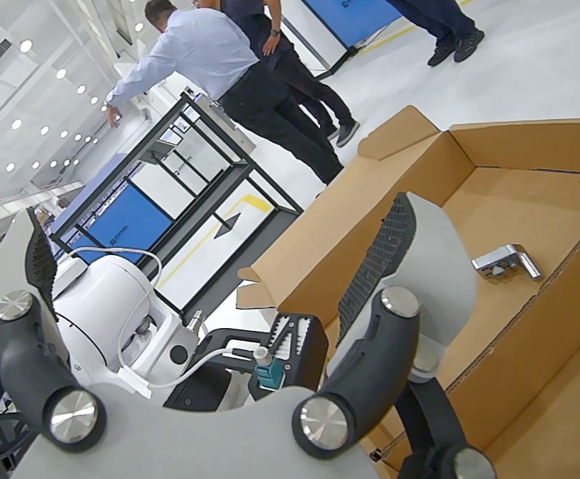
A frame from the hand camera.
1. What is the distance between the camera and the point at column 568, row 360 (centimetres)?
28.5 cm
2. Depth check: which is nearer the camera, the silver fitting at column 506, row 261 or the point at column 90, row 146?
The silver fitting at column 506, row 261
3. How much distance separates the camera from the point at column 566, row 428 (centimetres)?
26.0 cm
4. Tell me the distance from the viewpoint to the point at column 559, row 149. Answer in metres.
0.364 m
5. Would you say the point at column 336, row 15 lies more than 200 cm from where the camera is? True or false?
True
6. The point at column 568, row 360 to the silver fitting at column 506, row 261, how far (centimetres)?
9.2 cm
